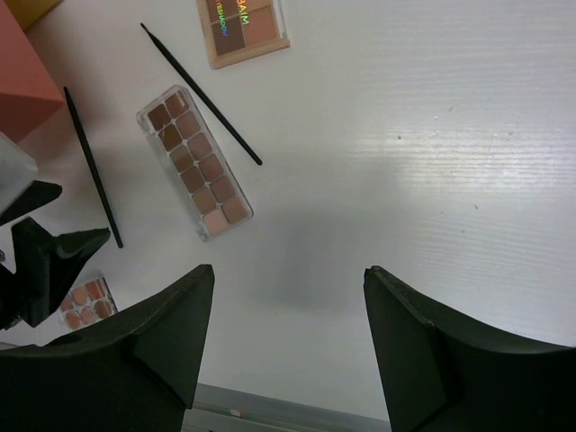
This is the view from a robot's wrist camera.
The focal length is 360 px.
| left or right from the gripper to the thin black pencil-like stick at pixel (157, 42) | left |
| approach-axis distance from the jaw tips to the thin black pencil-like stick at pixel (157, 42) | 9 inches |
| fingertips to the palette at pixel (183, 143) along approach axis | 7 inches |
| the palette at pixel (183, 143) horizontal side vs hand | left |
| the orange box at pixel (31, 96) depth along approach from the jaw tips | 5 inches |
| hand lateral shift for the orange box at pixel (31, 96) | left: 7 inches |
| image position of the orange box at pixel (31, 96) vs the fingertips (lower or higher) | higher |
